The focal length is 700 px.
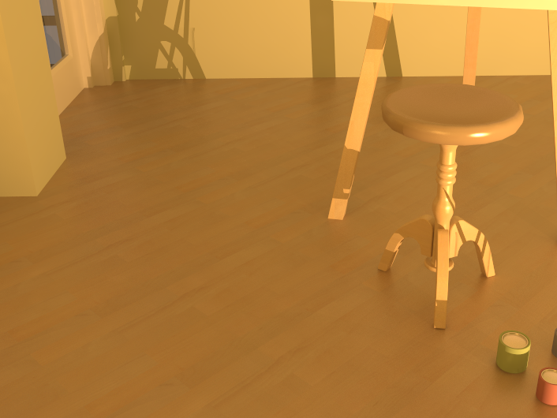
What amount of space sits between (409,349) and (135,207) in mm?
1152

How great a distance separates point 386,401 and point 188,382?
0.46 meters

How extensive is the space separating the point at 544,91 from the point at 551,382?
7.49 ft

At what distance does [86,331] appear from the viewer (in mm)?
1850

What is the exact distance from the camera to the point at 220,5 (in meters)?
3.60

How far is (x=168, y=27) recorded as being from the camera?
3664 millimetres

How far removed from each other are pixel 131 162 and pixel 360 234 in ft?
3.46

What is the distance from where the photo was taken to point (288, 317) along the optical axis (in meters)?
1.87

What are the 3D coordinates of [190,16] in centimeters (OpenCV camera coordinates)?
(-46, -100, 363)

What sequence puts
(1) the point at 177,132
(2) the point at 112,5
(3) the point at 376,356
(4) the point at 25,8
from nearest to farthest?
(3) the point at 376,356 → (4) the point at 25,8 → (1) the point at 177,132 → (2) the point at 112,5

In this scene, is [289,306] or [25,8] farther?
[25,8]

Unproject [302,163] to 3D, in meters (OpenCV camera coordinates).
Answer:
(0.10, -0.18, 2.75)

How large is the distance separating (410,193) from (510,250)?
47 centimetres

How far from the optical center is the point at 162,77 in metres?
3.79

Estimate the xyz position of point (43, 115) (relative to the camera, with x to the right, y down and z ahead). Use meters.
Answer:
(-0.87, -0.35, 2.63)

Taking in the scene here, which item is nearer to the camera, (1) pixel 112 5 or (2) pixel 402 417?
(2) pixel 402 417

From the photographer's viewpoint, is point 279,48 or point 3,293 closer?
point 3,293

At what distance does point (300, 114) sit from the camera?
325 centimetres

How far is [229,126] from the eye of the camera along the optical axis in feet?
10.3

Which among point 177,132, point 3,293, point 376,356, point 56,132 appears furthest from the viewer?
point 177,132

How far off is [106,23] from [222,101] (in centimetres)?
77

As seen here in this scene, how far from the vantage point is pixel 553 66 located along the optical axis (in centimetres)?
200

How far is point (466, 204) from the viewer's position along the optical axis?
2.40 meters
